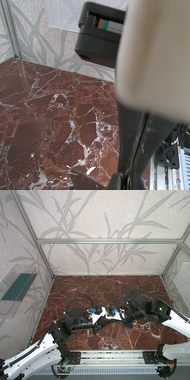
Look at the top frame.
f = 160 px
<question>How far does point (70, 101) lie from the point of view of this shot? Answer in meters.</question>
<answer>About 0.617 meters.</answer>
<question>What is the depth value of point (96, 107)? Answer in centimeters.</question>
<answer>About 59.5 centimeters.</answer>
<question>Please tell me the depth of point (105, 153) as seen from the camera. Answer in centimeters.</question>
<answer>About 44.8 centimeters.</answer>
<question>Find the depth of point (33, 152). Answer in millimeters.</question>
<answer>About 458 millimeters.</answer>
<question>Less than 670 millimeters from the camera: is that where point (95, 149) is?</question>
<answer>Yes.</answer>
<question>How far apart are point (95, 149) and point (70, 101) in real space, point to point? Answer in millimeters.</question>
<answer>About 218 millimeters.</answer>
